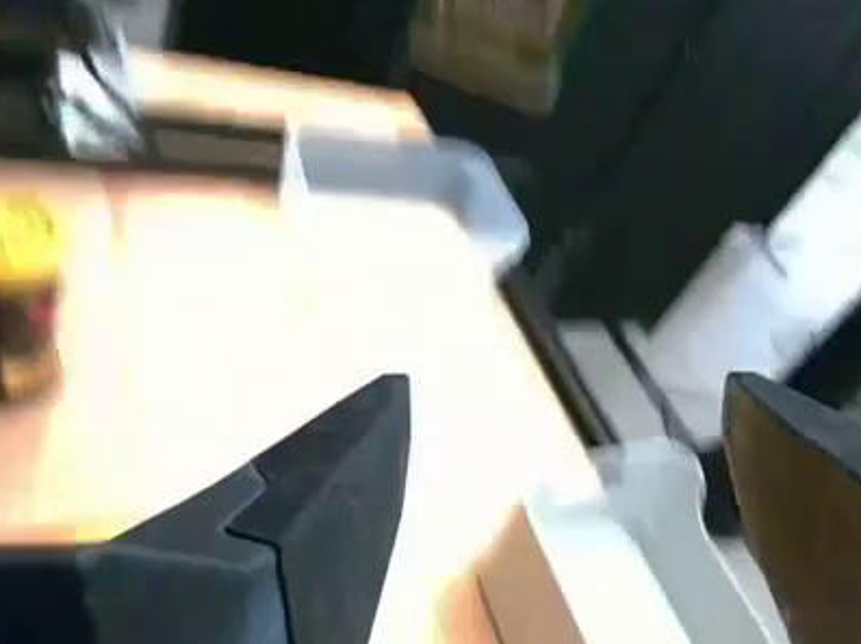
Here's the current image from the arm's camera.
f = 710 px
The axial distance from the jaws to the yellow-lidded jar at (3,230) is 21 centimetres.
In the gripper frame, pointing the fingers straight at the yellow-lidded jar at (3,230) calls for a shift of 23 centimetres left and 4 centimetres down.
